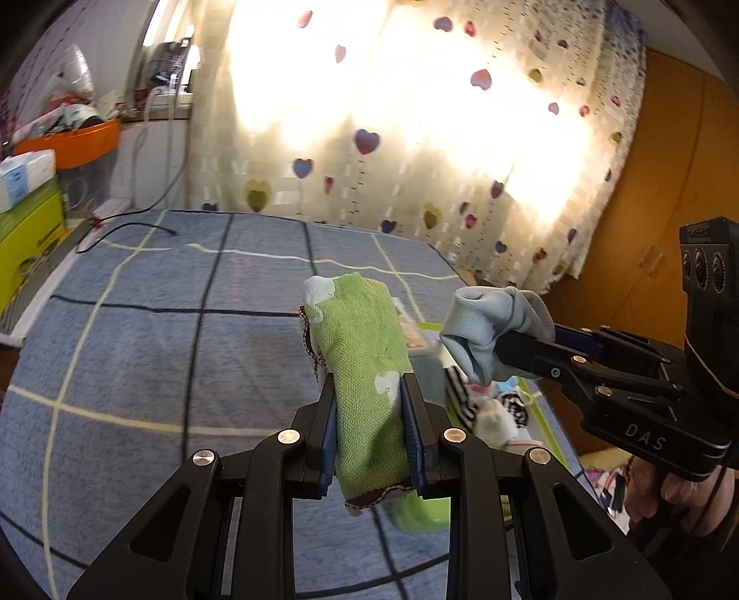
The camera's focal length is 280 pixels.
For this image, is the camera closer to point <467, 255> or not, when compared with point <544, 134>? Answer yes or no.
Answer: no
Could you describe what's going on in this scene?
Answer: Two black grippers are each holding a piece of fabric above a large blue surface that looks like a bed, one a green bundle and the other a greyish-blue one. A light green container with more fabric items sits behind them. Bright light comes through a patterned curtain at the back, with a wooden cupboard on the right.
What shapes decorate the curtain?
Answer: Colourful hearts
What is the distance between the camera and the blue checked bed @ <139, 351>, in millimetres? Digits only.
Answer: 238
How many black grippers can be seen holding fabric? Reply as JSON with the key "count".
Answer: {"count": 2}
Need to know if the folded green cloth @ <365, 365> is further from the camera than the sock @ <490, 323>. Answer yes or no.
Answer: no
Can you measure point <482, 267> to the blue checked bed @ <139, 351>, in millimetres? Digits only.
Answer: 1053
